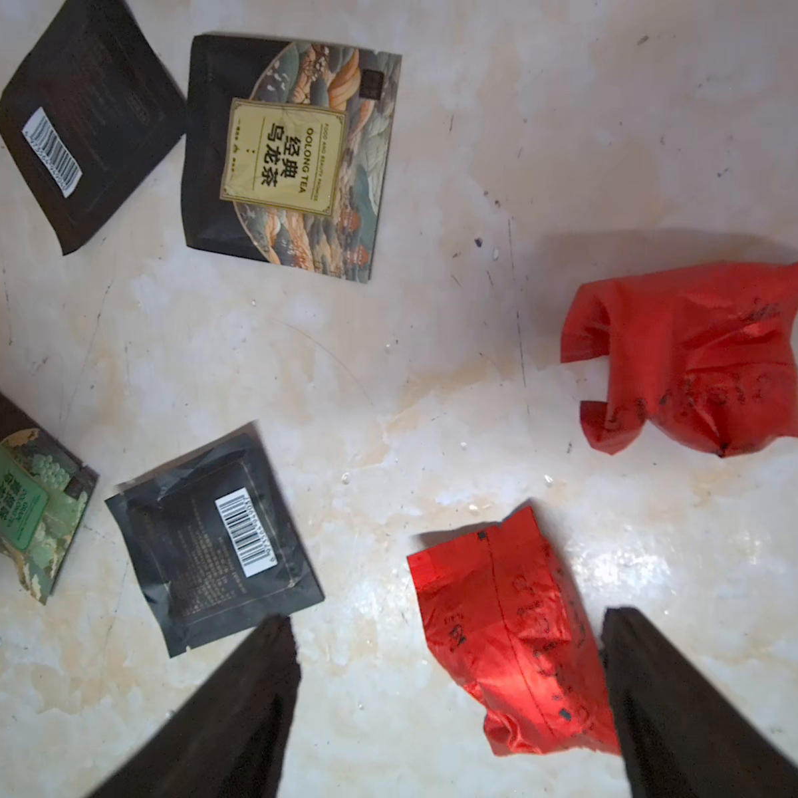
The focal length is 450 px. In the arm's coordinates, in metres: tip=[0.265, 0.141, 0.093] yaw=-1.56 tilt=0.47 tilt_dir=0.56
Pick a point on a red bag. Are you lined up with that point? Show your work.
Red bag: pixel (502, 613)
Spot straight below the gripper: (501, 516)
Offset right in the image ≈ 0.003 m
Offset up in the image ≈ -0.026 m
Image right, in the arm's axes = (cos(yaw), sin(yaw)) = (cos(-1.56), sin(-1.56)) = (0.011, -1.000)
Image up, in the arm's axes = (-sin(yaw), cos(yaw)) = (1.000, 0.011)
Move = offset right × image right + offset up × image up = 0.003 × (0.011, -1.000) + (-0.026) × (1.000, 0.011) = (-0.026, -0.003) m
Target = tip + move = (0.265, 0.141) + (-0.026, -0.003) = (0.239, 0.138) m
Distance to move = √((-0.026)² + (-0.003)²) = 0.026 m
Lined up (within 0.02 m)? 0.026 ≥ 0.02, so no
